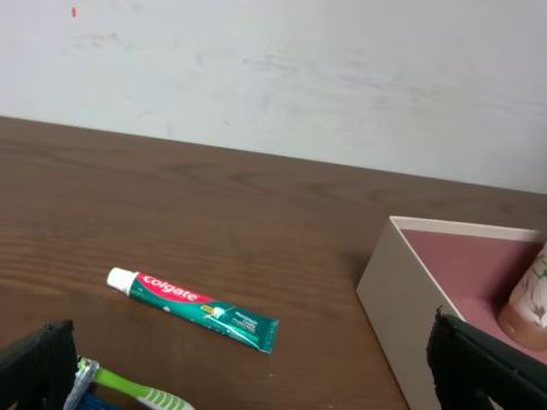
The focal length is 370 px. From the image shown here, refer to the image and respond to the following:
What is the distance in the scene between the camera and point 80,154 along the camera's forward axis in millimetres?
491

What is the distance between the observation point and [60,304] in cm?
28.3

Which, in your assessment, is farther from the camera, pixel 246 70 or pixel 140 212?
pixel 246 70

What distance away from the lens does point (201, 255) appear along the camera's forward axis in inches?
14.64

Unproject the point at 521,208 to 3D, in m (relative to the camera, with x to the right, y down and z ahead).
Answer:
(0.410, 0.007, 0.643)

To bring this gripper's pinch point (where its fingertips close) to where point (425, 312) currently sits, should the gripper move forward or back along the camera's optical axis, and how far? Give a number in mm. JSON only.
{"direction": "forward", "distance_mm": 167}

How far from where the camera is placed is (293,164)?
60.8 centimetres

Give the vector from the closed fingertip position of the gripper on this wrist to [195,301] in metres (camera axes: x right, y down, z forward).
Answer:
(-0.056, 0.045, 0.204)

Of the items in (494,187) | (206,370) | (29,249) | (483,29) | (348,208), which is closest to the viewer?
(206,370)

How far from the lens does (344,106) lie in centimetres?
59.3

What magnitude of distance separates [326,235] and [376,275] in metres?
0.128

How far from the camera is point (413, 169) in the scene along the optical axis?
2.217 ft

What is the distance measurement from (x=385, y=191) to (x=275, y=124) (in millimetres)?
203

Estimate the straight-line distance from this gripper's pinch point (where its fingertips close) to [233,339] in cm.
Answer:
21.4

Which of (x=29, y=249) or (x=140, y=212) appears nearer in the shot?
(x=29, y=249)

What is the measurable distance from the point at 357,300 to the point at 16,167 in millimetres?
424

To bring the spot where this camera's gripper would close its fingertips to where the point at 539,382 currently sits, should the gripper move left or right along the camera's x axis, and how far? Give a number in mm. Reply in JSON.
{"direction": "right", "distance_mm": 52}

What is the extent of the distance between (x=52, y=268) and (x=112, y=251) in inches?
2.11

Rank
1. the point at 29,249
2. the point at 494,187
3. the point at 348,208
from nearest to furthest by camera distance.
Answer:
the point at 29,249, the point at 348,208, the point at 494,187

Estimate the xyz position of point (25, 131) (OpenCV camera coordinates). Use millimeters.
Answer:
(-361, -107, 510)

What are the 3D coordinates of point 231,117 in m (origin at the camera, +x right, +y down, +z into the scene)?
(-0.067, -0.137, 0.581)

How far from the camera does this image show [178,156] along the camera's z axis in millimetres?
546

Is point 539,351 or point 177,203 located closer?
point 539,351

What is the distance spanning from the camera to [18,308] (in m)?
0.271

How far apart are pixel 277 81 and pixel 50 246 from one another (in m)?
0.384

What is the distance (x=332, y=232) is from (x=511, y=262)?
184mm

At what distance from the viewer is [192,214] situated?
1.407 ft
